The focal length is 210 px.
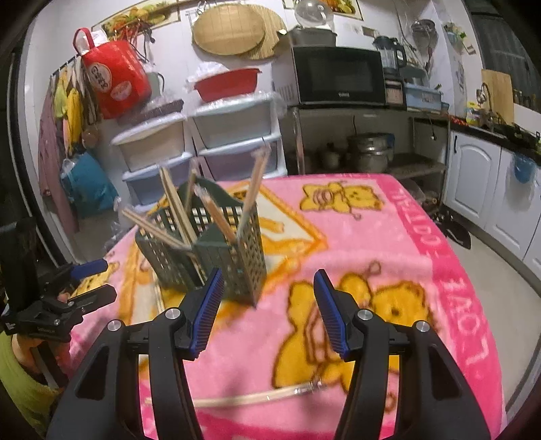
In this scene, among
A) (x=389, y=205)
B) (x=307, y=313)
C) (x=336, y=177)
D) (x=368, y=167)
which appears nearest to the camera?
(x=307, y=313)

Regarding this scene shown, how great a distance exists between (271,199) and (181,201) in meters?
0.294

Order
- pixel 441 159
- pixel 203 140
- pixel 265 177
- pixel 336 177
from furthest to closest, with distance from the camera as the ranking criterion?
pixel 441 159, pixel 265 177, pixel 203 140, pixel 336 177

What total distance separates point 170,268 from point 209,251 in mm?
98

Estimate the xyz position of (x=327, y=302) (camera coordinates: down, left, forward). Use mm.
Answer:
(38, -28, 92)

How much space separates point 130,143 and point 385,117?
154.7 cm

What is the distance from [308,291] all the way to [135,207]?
867mm

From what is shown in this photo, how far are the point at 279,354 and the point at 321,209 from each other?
0.337m

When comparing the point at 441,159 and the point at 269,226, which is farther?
the point at 441,159

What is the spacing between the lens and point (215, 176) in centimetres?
84.0

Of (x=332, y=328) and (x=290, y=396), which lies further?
(x=290, y=396)

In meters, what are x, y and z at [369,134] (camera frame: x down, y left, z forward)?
(-0.468, -0.537, 0.942)

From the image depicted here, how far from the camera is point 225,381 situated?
177 mm

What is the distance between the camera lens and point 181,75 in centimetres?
81.8

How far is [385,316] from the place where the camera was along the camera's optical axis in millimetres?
213

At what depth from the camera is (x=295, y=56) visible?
1.996 ft

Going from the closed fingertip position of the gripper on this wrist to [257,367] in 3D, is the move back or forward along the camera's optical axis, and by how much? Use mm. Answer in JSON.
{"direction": "forward", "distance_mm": 62}

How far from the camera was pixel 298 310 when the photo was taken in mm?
253

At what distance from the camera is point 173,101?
0.681 m

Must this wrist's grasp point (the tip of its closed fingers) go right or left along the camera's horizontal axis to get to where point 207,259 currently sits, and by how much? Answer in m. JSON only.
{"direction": "left", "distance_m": 0.074}

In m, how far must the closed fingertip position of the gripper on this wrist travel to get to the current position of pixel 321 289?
0.037

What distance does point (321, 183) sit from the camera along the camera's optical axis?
1.959 feet

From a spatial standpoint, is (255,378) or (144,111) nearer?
(255,378)

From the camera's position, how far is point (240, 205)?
27.5 cm

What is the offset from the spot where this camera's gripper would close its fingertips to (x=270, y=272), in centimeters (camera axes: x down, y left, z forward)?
(4.1, -0.2, 19.0)

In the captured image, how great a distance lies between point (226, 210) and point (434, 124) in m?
1.592

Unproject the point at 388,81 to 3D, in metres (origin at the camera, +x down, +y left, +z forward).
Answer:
(-0.708, -0.602, 0.732)
